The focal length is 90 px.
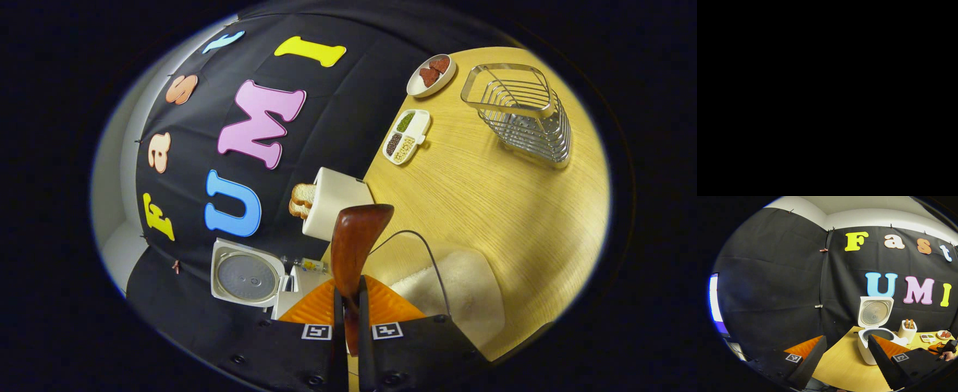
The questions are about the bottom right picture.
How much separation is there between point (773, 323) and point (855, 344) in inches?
25.83

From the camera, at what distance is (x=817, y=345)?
0.111 metres

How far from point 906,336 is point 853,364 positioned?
437mm

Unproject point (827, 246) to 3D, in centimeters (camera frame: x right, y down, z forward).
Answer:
(-3.0, -70.0, 105.3)

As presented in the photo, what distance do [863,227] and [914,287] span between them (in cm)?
100.2

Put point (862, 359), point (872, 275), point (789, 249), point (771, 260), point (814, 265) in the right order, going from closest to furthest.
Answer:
point (862, 359) → point (771, 260) → point (789, 249) → point (872, 275) → point (814, 265)

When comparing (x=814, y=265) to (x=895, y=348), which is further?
(x=814, y=265)

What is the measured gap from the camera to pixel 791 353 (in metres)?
0.079

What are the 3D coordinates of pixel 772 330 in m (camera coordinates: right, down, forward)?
(-0.465, 0.326, 0.597)

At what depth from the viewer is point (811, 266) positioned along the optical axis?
0.928m

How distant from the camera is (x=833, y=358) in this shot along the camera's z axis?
0.423 meters

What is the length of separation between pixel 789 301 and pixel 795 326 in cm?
26.4

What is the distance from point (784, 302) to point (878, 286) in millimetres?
866

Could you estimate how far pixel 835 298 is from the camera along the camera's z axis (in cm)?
104.2

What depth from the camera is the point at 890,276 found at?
70.3 cm

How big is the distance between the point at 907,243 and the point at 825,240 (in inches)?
39.74

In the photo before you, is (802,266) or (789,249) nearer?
(789,249)

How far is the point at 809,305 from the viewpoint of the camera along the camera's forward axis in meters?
0.932

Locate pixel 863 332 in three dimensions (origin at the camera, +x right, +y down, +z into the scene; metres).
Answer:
(0.216, 0.277, 0.498)

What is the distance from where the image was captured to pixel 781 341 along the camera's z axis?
0.641 metres

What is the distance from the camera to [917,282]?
0.528m

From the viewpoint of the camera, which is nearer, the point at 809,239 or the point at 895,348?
the point at 895,348

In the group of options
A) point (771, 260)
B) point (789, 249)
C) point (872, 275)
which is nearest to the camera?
point (771, 260)
